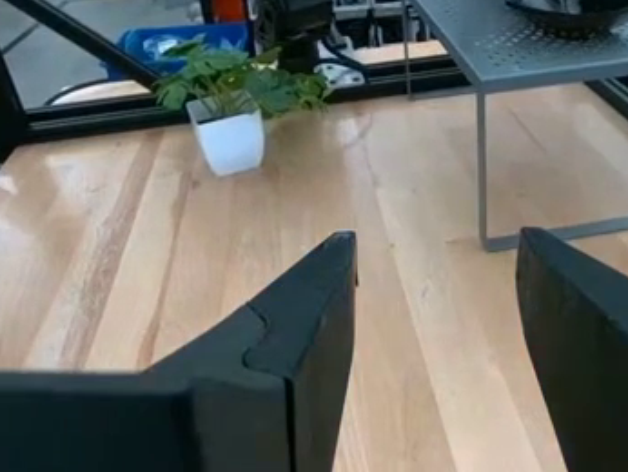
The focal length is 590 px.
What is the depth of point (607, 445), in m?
0.072
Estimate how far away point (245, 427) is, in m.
0.046
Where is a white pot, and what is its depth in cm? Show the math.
Location: (229, 137)
Edges: (198, 137), (264, 137)
Size in the image = 264 - 198 = 66 px
Actual size ≈ 6.6 cm
Distance = focal length × actual size / size in the image = 590 × 6.6 / 66 = 59.0 cm
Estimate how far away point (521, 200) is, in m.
0.548
